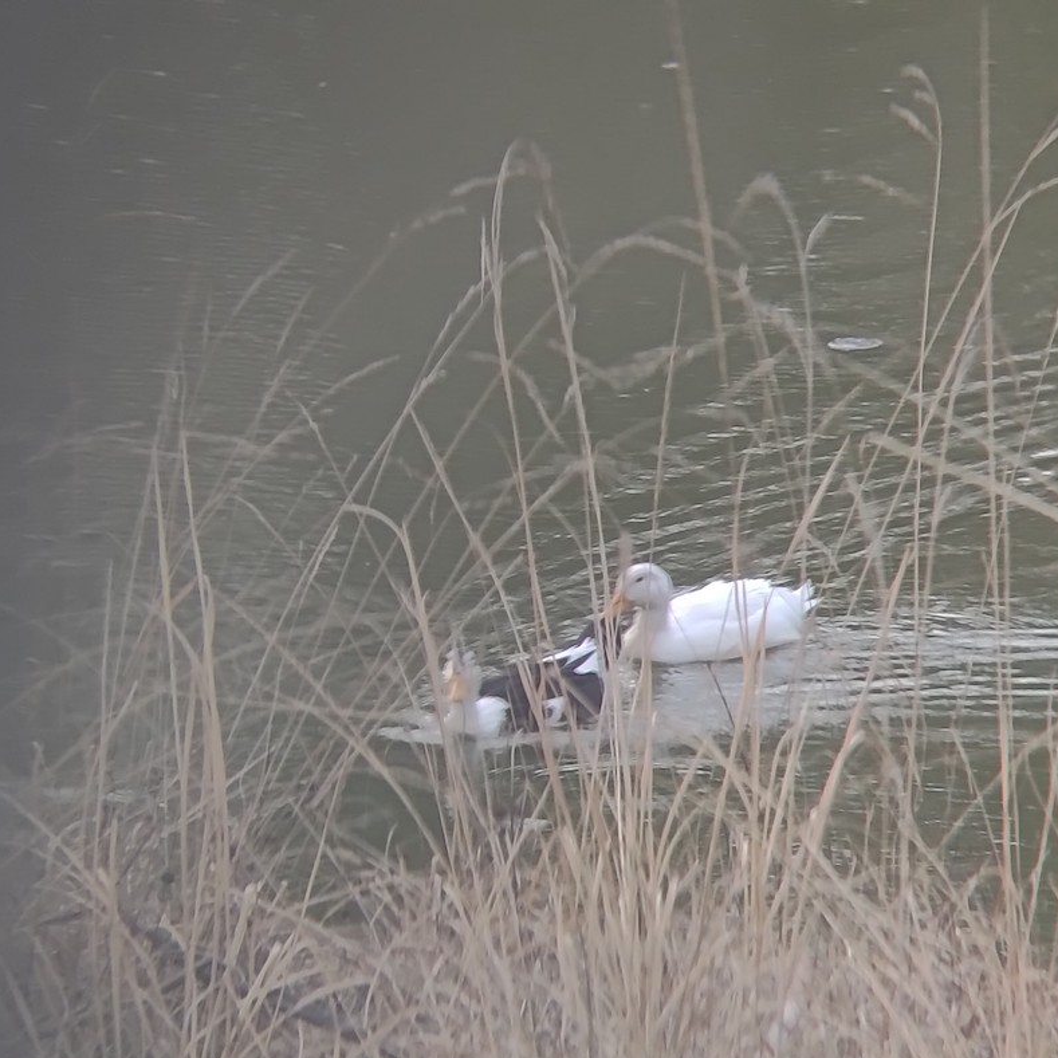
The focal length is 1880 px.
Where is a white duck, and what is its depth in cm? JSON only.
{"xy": [707, 614], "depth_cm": 423.7}
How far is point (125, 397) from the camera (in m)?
4.521
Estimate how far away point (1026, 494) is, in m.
4.307
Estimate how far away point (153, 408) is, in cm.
451.1
